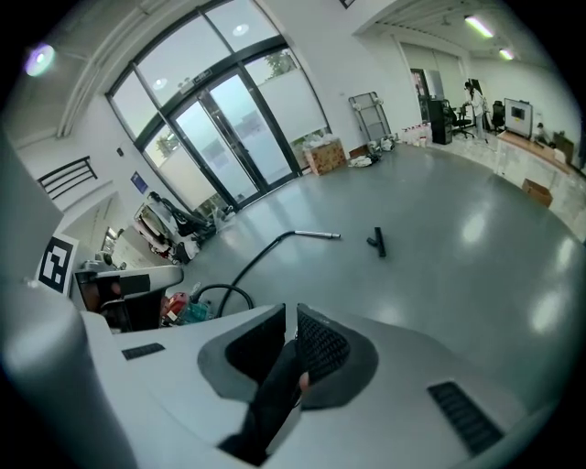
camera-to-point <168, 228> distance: 7 ft.
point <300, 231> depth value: 5 ft.
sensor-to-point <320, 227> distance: 4 ft.
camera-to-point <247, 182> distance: 8 ft.
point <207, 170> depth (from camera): 7 ft.
